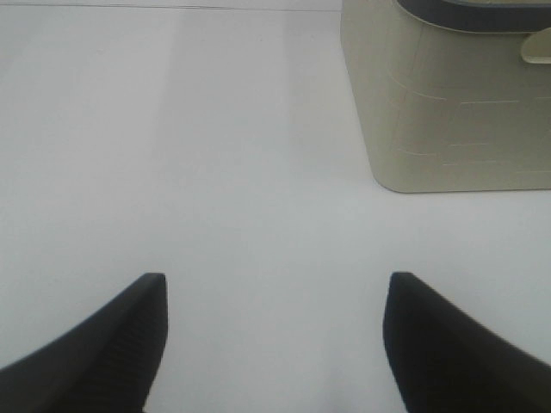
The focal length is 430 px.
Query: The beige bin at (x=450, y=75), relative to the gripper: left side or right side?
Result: The beige bin at (x=450, y=75)? right.
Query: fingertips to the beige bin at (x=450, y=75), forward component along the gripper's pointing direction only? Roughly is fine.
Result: About 0.23 meters, forward only.
